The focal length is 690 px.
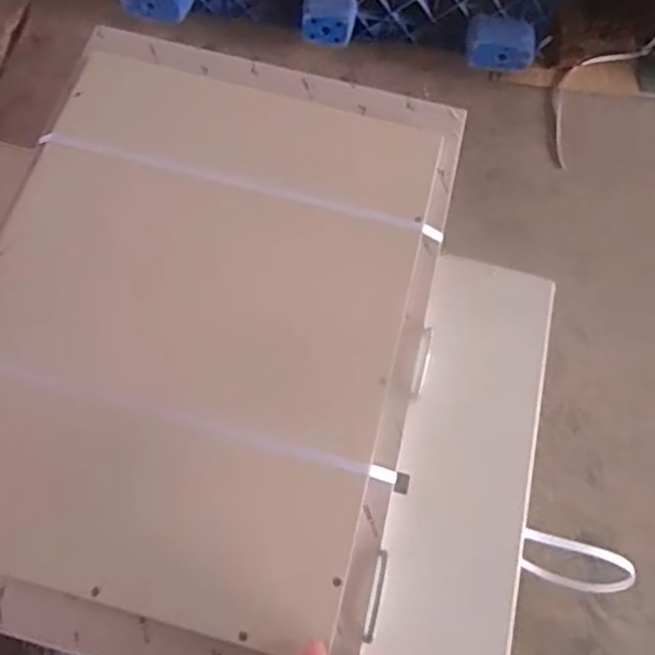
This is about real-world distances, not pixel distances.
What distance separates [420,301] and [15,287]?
0.50 metres

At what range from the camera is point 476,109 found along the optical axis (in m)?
1.74

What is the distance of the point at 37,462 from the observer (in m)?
0.80

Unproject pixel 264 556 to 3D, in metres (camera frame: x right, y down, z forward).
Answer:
(-0.069, 0.241, 0.771)

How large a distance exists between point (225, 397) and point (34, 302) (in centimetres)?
26.3

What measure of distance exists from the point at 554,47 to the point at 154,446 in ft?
5.10

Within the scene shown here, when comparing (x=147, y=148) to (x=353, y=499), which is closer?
(x=353, y=499)

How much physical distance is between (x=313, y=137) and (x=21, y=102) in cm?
123.1

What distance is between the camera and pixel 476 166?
168.5cm

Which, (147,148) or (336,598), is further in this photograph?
(147,148)

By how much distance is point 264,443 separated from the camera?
0.82 meters

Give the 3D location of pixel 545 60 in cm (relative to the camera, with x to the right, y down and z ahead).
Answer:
(59.1, -73.0, 181.7)

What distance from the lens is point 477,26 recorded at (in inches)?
68.44

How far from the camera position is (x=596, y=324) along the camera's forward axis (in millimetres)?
1585

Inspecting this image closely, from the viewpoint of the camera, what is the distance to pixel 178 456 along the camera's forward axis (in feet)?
2.67

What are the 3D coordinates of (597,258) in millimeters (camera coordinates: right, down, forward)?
(646, -173, 1659)

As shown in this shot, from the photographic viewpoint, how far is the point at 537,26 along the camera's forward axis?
177.7 cm

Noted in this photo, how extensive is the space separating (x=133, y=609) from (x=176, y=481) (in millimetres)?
133

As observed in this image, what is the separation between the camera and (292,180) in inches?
35.69

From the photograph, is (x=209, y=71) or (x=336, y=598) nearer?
(x=336, y=598)

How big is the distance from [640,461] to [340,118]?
1.05 metres
